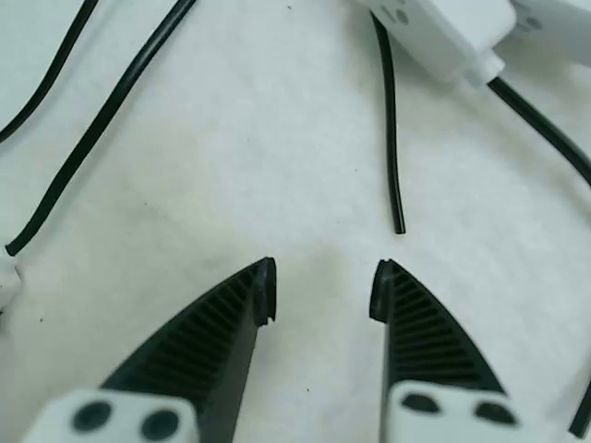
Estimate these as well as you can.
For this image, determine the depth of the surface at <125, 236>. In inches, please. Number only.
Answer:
6.8
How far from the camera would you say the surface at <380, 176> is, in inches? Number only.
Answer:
6.0
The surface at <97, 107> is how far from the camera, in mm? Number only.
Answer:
178
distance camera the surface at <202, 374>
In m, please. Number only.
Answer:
0.086
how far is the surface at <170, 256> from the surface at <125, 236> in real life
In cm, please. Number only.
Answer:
2.2
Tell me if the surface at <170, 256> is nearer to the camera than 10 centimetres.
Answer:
no
